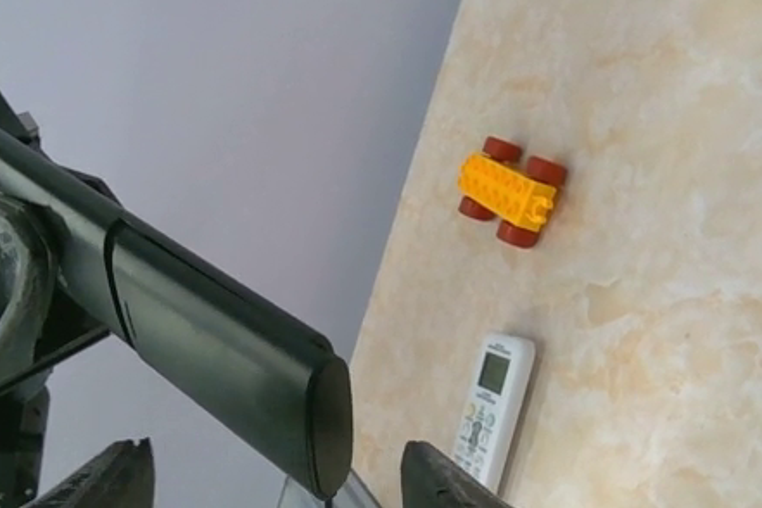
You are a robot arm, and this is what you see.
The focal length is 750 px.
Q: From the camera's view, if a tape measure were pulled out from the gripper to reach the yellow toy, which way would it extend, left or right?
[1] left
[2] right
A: 2
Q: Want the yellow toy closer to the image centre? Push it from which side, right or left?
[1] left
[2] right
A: 2
